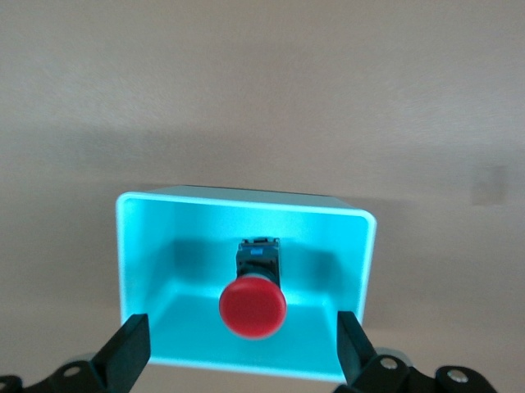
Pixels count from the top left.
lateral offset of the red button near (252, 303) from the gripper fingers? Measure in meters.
0.003 meters to the right.

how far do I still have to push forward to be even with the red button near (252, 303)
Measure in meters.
About 0.014 meters.

